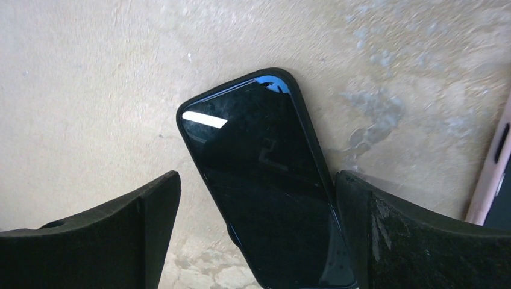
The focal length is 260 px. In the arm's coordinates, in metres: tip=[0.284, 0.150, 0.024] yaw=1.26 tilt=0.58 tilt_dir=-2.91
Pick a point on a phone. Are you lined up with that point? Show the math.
Phone: at (266, 181)
Going straight down, the gripper lands at: (258, 173)
Offset right in the image: about 0.004 m
Offset up in the image: about -0.005 m
Image right, in the arm's axes = (cos(yaw), sin(yaw)) = (cos(1.26), sin(1.26)) = (0.306, 0.952)
Image up, in the arm's axes = (-sin(yaw), cos(yaw)) = (-0.952, 0.306)
Move = offset right * image right + offset up * image up = 0.004 * (0.306, 0.952) + (-0.005) * (-0.952, 0.306) = (0.006, 0.002) m
Goal = tip + move = (0.284, 0.150) + (0.006, 0.002) = (0.290, 0.152) m
Distance to move = sqrt(0.006^2 + 0.002^2) = 0.006 m
Lined up (within 0.02 m)? 0.006 < 0.02, so yes
